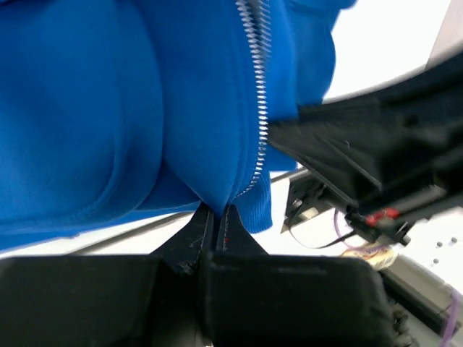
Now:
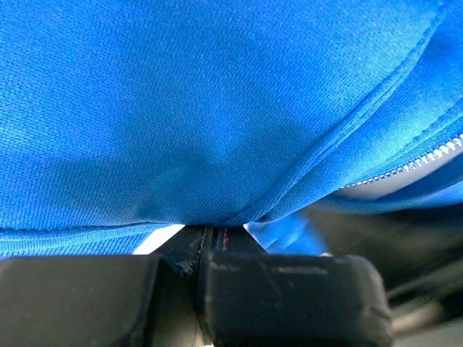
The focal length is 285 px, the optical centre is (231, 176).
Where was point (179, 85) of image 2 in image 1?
out of view
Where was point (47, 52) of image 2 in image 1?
out of view
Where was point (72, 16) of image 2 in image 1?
out of view
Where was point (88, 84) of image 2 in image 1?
out of view
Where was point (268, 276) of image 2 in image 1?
on the gripper
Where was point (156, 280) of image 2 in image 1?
on the gripper
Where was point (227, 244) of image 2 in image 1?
on the gripper
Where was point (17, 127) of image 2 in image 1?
out of view
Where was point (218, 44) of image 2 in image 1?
out of view
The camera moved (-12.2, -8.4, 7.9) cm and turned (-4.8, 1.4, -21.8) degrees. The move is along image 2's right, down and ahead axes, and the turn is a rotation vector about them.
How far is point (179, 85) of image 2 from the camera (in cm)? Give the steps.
In image 1: out of view, so can't triangulate
Depth ~ 9.0 cm
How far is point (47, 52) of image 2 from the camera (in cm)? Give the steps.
In image 1: out of view, so can't triangulate
Depth ~ 7.8 cm
